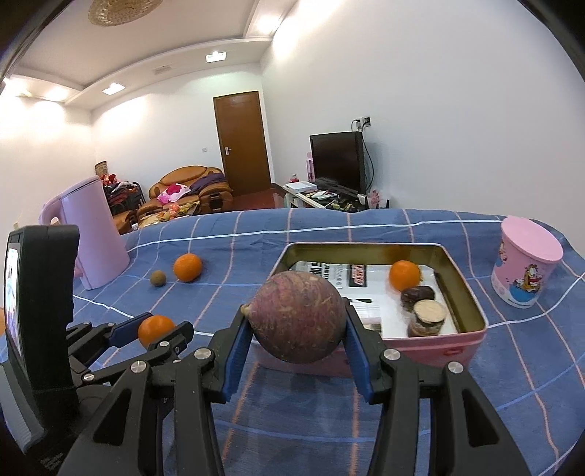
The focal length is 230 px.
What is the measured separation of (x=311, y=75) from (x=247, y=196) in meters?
2.709

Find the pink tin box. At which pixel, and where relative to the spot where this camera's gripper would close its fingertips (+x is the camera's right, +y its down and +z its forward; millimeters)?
(468, 341), offset (129, 30, -8)

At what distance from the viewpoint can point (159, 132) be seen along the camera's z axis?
3192 mm

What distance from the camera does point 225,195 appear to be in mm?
3173

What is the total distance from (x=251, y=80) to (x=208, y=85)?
863 millimetres

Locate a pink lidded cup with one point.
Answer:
(524,271)

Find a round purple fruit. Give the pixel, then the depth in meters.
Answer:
(298, 322), 0.090 meters

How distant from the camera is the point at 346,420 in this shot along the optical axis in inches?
5.00

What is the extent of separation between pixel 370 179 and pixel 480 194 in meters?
0.896

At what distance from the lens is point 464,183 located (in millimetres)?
827

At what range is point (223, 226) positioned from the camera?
1.196 feet

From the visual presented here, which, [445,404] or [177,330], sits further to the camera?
[177,330]

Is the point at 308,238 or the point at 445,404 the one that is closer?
the point at 445,404

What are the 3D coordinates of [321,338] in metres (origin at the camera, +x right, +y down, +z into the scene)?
(0.011, 0.037, 0.092)

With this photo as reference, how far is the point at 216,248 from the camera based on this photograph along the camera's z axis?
1.150 ft

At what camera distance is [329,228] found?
0.317 metres

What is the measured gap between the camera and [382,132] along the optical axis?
1.266 metres

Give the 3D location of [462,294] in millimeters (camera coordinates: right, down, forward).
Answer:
(167, 42, 175)

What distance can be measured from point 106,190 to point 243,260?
4.228 m

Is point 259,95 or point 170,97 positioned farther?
point 259,95
